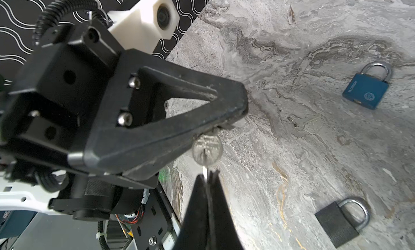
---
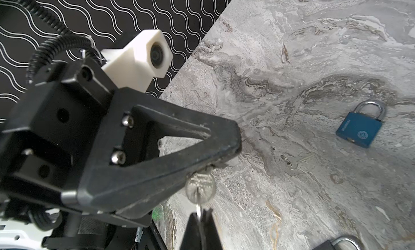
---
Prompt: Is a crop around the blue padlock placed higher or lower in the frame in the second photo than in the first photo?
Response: lower

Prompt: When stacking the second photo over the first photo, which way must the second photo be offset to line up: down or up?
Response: up

